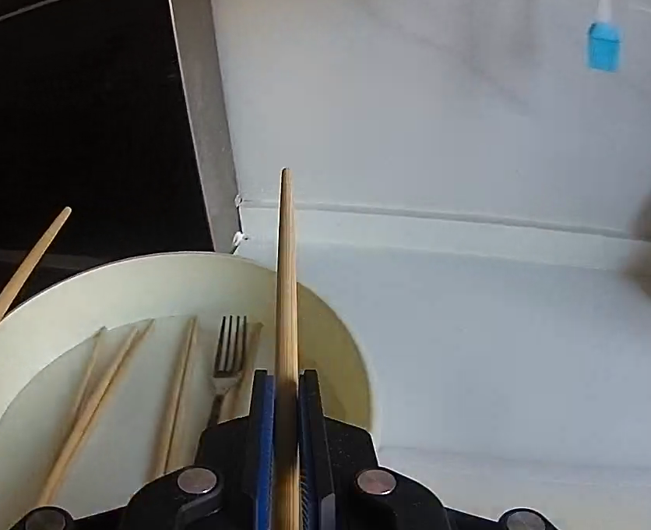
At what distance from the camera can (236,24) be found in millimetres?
404

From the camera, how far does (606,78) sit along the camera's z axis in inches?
14.21

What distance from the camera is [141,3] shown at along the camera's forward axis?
324 mm

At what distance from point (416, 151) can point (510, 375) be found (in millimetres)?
224

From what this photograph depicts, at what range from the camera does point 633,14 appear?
0.319 m

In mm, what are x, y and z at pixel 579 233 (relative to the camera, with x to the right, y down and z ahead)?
(263, -33, 444)

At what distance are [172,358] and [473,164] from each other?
321mm

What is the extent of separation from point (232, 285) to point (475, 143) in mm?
259

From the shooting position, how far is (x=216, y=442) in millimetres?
91

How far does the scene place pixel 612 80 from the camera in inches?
14.18

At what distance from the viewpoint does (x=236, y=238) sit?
0.514m

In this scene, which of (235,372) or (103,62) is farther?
(103,62)

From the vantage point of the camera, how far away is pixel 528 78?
382 mm

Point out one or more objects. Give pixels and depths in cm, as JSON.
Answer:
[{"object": "metal fork", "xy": [227, 362], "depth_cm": 33.1}]

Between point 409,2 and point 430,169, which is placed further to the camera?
point 430,169

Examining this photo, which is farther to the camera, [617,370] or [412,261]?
[412,261]

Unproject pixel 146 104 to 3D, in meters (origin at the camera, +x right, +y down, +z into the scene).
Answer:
(-0.153, -0.140, 0.377)

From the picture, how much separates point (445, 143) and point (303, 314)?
0.734ft
